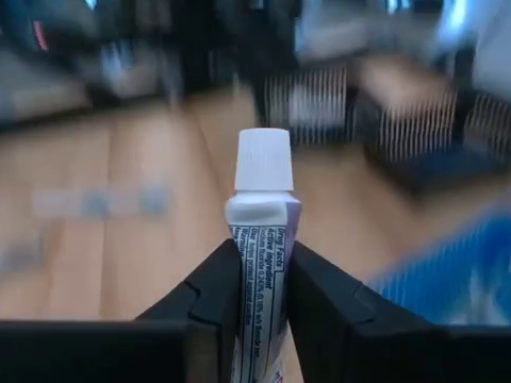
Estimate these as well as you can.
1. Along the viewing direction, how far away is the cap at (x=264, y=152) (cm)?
Looking through the camera, the cap at (x=264, y=152) is about 10.0cm away.
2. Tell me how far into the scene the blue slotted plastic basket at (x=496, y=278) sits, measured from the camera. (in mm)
Looking through the camera, the blue slotted plastic basket at (x=496, y=278) is about 254mm away.
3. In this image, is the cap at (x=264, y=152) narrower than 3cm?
Yes.
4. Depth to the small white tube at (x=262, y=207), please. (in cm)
Looking through the camera, the small white tube at (x=262, y=207) is about 9.1cm away.
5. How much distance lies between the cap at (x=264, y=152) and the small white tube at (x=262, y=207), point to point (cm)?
The vector from the cap at (x=264, y=152) to the small white tube at (x=262, y=207) has a length of 1.8cm.
